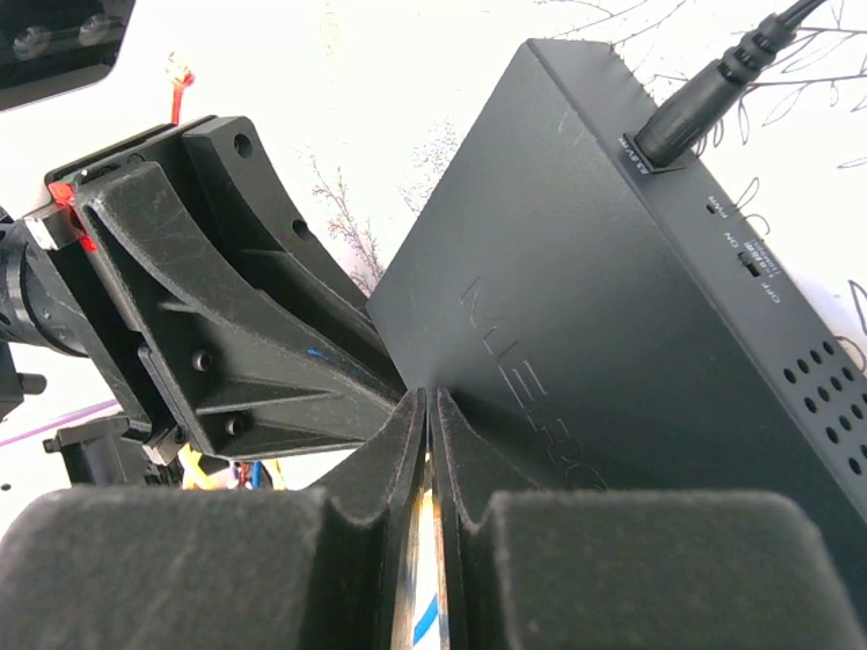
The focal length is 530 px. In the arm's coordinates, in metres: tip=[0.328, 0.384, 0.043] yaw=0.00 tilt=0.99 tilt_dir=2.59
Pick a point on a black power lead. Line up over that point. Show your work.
Black power lead: at (696, 107)
Where the gripper would land: (430, 399)
Offset right in the picture ~ 0.057 m
Offset up in the picture ~ 0.077 m
Picture right, in the arm's axes = (cos(yaw), sin(yaw)) = (cos(0.00), sin(0.00)) = (1.000, 0.000)
Picture up, in the arm's axes = (-sin(yaw), cos(yaw)) = (0.000, 1.000)
Move = offset right * picture right + offset up * picture up = 0.057 * (1.000, 0.000) + 0.077 * (0.000, 1.000) = (0.057, 0.077) m
Target = tip + move = (0.328, 0.384) + (0.057, 0.077) = (0.385, 0.461) m
Distance to move = sqrt(0.057**2 + 0.077**2) = 0.096 m
Lined up already (within 0.02 m)? 0.096 >= 0.02, so no
